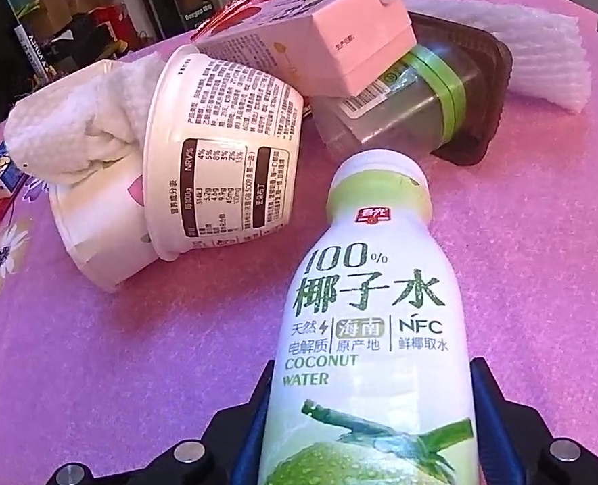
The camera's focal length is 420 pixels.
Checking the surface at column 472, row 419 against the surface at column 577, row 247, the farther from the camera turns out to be the surface at column 577, row 247.
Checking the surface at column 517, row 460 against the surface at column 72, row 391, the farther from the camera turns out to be the surface at column 72, row 391.
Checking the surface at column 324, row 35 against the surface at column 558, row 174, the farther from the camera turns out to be the surface at column 558, row 174.
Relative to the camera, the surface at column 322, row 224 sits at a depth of 16.9 centimetres.
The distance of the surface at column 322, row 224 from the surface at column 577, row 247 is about 10.0 centimetres.
